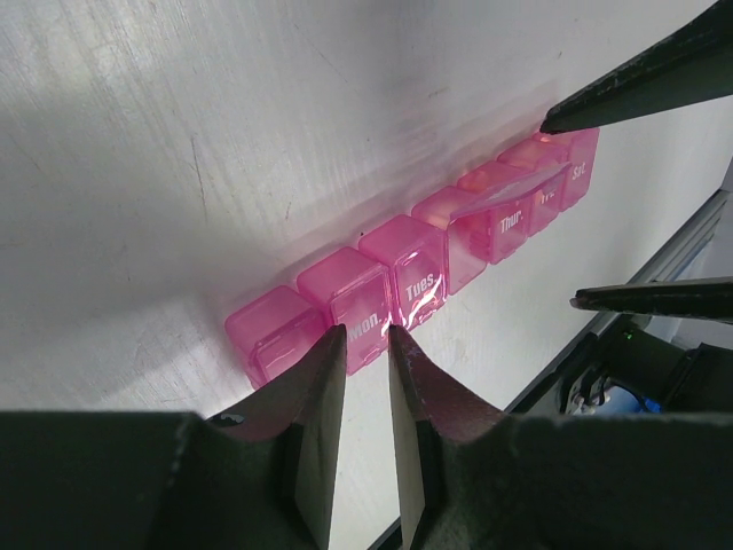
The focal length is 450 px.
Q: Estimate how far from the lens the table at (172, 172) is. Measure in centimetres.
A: 11.6 cm, roughly.
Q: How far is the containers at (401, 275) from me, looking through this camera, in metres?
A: Close to 0.163 m.
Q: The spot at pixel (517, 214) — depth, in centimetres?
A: 18.9 cm, roughly.
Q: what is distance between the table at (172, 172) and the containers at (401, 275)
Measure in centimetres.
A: Straight line: 8.3 cm.
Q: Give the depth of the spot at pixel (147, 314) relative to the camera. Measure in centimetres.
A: Depth: 12.8 cm.
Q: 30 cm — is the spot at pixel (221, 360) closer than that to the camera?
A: Yes.
